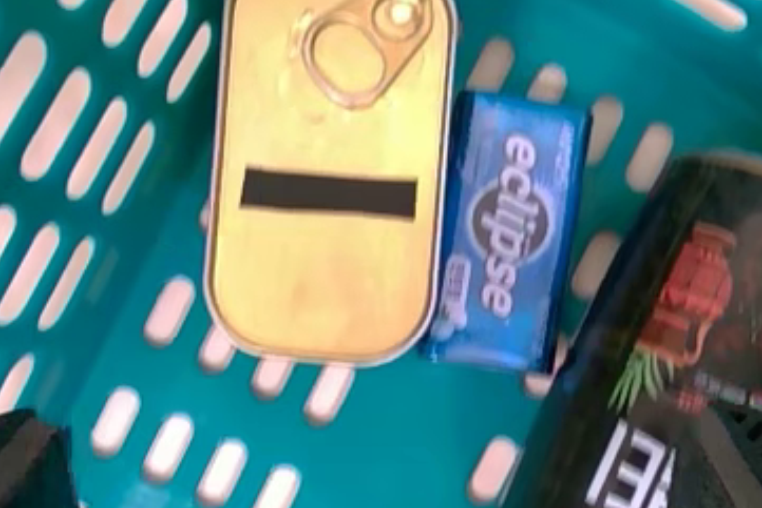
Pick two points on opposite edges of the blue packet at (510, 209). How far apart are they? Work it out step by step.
Actual size ≈ 7.5 cm
Edge pixels: (486, 366), (527, 101)
Size in the image = √((527 - 486)² + (366 - 101)²) = 268 px
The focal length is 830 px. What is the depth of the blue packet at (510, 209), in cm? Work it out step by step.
Distance = focal length · actual size / size in the image = 830 · 7.5 / 268 = 23.2 cm
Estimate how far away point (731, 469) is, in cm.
10.1
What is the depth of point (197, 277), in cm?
24.6
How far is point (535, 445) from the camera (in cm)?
21.4
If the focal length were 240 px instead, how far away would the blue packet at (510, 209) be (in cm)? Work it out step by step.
Distance = focal length · actual size / size in the image = 240 · 7.5 / 268 = 6.7 cm
